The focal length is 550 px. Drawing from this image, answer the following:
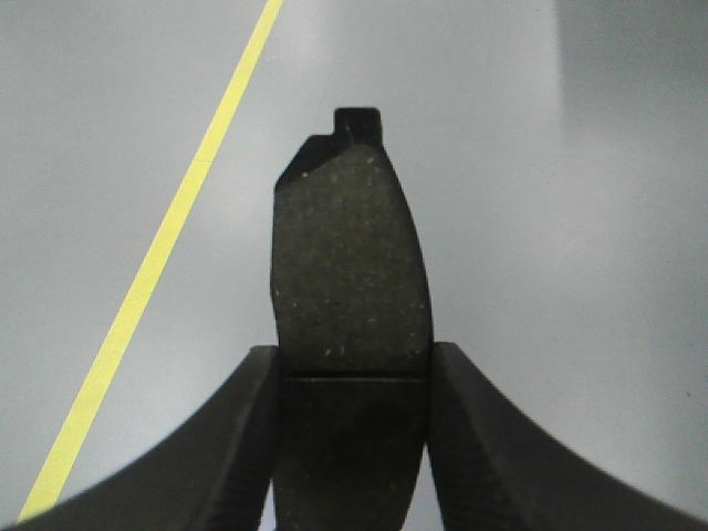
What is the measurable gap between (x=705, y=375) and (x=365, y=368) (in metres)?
1.324

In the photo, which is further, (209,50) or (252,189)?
(209,50)

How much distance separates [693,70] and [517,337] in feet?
3.932

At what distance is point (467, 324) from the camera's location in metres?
1.248

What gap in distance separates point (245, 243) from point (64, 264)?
0.429m

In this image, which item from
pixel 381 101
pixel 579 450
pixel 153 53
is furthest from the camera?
pixel 153 53

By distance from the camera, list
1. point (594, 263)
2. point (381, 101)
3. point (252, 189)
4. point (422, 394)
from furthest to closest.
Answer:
1. point (381, 101)
2. point (252, 189)
3. point (594, 263)
4. point (422, 394)

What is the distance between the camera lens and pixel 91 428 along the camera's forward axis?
1.107 meters

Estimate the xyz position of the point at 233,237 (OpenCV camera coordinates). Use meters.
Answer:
(-0.302, -0.031, 1.381)

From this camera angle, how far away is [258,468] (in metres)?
0.095

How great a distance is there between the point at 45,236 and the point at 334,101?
2.903ft

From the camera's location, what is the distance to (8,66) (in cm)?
179.4

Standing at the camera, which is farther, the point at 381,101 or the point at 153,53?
the point at 153,53

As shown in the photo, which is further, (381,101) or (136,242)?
(381,101)

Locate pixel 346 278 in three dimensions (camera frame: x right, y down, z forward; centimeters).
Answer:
(-0.1, 0.6, 12.0)

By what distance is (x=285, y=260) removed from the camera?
12.1 centimetres

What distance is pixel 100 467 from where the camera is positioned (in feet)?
3.486

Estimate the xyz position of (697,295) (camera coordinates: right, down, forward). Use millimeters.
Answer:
(809, 109, 1299)

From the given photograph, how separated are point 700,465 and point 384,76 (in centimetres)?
132.5

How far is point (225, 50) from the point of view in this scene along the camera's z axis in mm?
1839

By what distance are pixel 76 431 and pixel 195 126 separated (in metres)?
0.897

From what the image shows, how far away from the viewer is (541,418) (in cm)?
110.8

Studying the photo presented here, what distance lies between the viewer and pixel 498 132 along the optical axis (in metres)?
1.612
